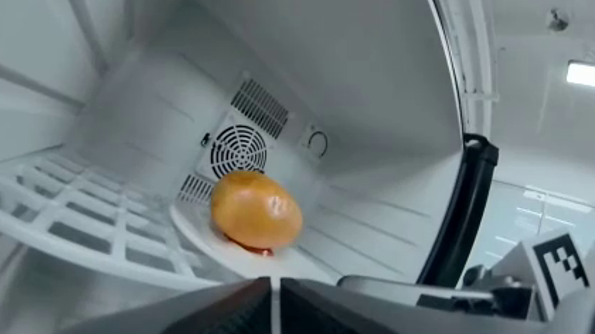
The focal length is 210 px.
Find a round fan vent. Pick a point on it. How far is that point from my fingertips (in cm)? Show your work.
Where the fingertips would meet: pixel (293, 272), depth ≈ 11.0 cm
Round fan vent: pixel (240, 147), depth ≈ 28.0 cm
Ahead = object depth - fingertip depth = 28.0 - 11.0 = 17.0 cm
Right of the fingertips ≈ -5.9 cm
Down from the fingertips ≈ -8.9 cm
Distance = √(ahead² + right² + down²) = √(17.0² + (-5.9)² + (-8.9)²) = 20.1 cm
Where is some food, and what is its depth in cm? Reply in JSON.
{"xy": [255, 212], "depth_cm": 16.5}
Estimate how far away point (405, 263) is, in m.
0.239
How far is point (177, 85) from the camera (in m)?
0.220
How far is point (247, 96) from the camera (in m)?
0.273
